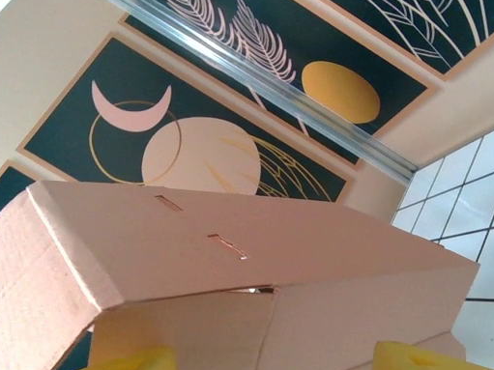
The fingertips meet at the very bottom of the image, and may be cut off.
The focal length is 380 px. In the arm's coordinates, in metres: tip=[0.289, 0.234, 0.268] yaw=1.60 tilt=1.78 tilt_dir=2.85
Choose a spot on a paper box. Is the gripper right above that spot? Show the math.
Paper box: at (154, 265)
Where the gripper would land: (273, 364)
Error right in the image ≈ 0.002 m
Error up in the image ≈ 0.008 m
Image right, in the arm's axes = (cos(yaw), sin(yaw)) = (cos(1.60), sin(1.60)) = (-0.029, 1.000)
Image up, in the arm's axes = (-sin(yaw), cos(yaw)) = (-1.000, -0.029)
Move = error right × image right + error up × image up = 0.002 × (-0.029, 1.000) + 0.008 × (-1.000, -0.029) = (-0.008, 0.002) m
Target = tip + move = (0.289, 0.234) + (-0.008, 0.002) = (0.281, 0.236) m
Length of the move = √((-0.008)² + 0.002²) = 0.008 m
Lined up (within 0.02 m)? 0.008 < 0.02, so yes
